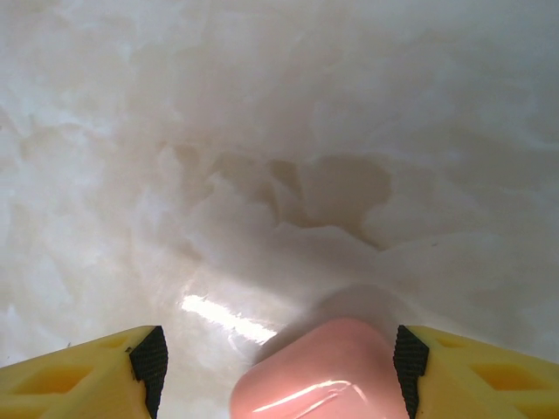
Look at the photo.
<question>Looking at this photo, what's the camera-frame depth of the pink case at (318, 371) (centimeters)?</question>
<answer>The depth is 10.6 centimeters.</answer>
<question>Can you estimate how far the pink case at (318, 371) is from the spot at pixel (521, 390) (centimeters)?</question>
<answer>5.8 centimeters or so.</answer>
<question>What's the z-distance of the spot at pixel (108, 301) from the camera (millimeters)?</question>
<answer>142 millimeters, roughly.</answer>
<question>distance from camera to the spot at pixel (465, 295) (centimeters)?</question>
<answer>Maybe 10.5 centimeters.</answer>
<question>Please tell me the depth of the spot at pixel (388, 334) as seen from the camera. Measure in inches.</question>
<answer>The depth is 4.4 inches.</answer>
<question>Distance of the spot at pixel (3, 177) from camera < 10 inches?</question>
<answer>Yes</answer>
